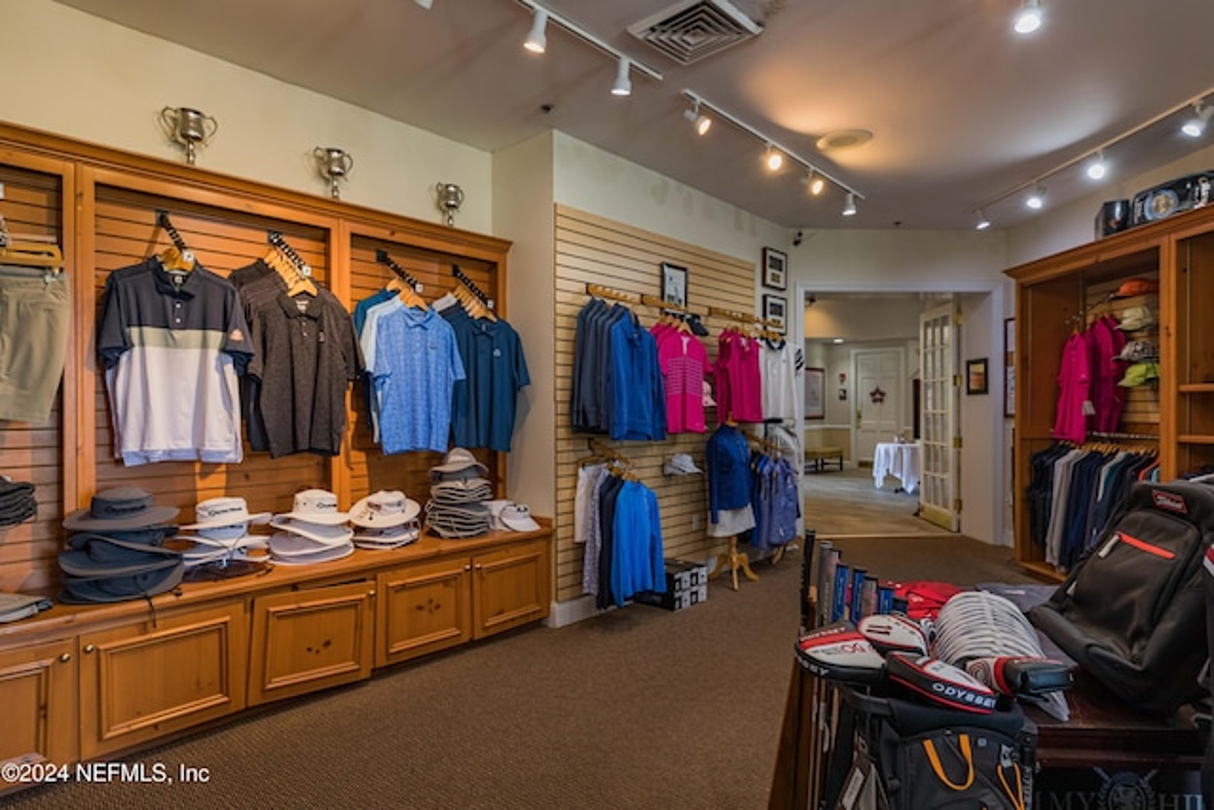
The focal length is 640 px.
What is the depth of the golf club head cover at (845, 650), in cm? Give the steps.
Endpoints: (794, 650), (885, 659)
Physical size ≈ 17.7 cm
Size in pixels = √((885 - 794)² + (659 - 650)²) = 91 px
Distance = focal length · physical size / size in pixels = 640 · 17.7 / 91 = 124.5 cm
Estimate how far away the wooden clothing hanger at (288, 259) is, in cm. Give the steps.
Endpoints: (268, 232), (313, 296)
Physical size ≈ 41.9 cm
Size in pixels = √((313 - 268)² + (296 - 232)²) = 78 px
Distance = focal length · physical size / size in pixels = 640 · 41.9 / 78 = 343.8 cm
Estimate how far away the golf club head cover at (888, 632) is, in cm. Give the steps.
Endpoints: (857, 630), (925, 636)
Physical size ≈ 14.4 cm
Size in pixels = √((925 - 857)² + (636 - 630)²) = 68 px
Distance = focal length · physical size / size in pixels = 640 · 14.4 / 68 = 135.5 cm
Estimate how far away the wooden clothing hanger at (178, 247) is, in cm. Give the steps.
Endpoints: (156, 211), (191, 271)
Physical size ≈ 32.2 cm
Size in pixels = √((191 - 156)² + (271 - 211)²) = 69 px
Distance = focal length · physical size / size in pixels = 640 · 32.2 / 69 = 298.7 cm
